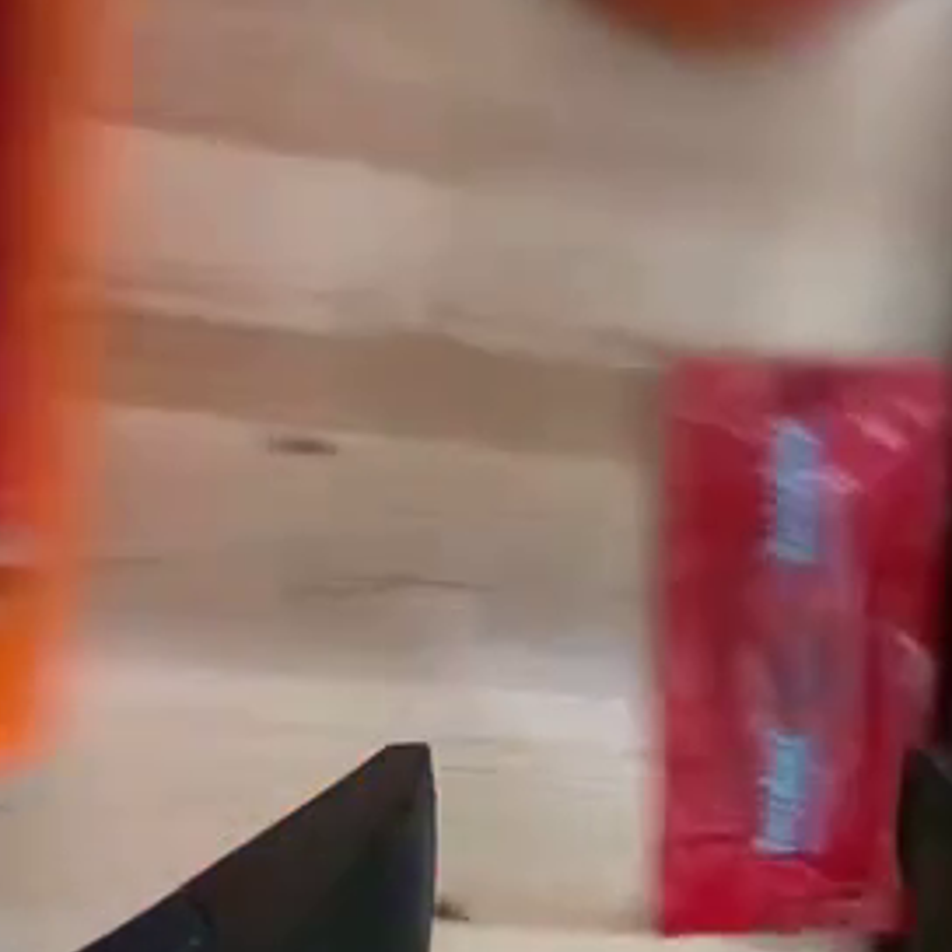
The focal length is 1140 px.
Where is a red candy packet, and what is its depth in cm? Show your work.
Pixel: (813, 449)
Edges: (797, 929), (815, 366)
Span in the image = sqrt((815 - 797)**2 + (929 - 366)**2) = 563 px
Actual span ~ 11.2 cm
Distance from the camera = focal length * actual span / span in the image = 1140 * 11.2 / 563 = 22.7 cm
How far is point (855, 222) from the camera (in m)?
0.21
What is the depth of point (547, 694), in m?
0.21
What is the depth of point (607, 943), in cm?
22.5
